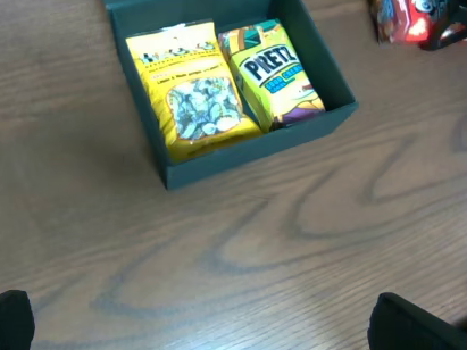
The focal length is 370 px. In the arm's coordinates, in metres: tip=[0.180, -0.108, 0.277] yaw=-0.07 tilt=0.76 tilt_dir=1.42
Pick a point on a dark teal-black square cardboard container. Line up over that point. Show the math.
Dark teal-black square cardboard container: at (151, 2)
Going straight down, the gripper lands at: (173, 300)
Offset right in the picture ≈ -0.035 m
Offset up in the picture ≈ 0.296 m
Picture right, in the arm's axes = (cos(yaw), sin(yaw)) = (cos(-0.07), sin(-0.07)) = (0.998, -0.070)
Picture up, in the arm's axes = (-sin(yaw), cos(yaw)) = (0.070, 0.998)
Move = offset right × picture right + offset up × picture up = -0.035 × (0.998, -0.070) + 0.296 × (0.070, 0.998) = (-0.014, 0.298) m
Goal = tip + move = (0.180, -0.108) + (-0.014, 0.298) = (0.166, 0.190) m
Length of the move = √((-0.014)² + 0.298²) = 0.298 m
Lined up already (within 0.02 m)? 0.298 ≥ 0.02, so no
